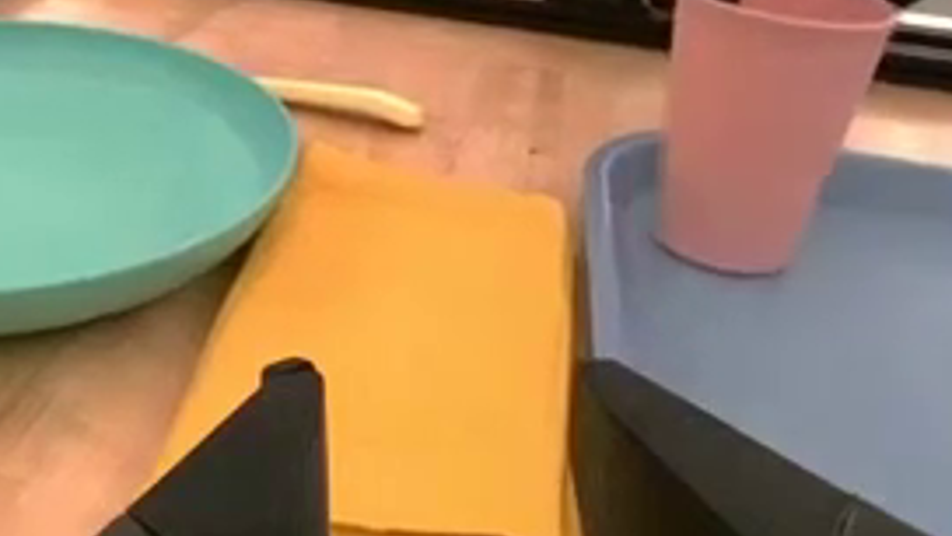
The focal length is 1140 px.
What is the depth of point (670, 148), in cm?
44.5
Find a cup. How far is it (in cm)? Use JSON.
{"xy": [771, 61], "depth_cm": 39.7}
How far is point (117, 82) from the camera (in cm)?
52.8
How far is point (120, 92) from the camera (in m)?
0.53
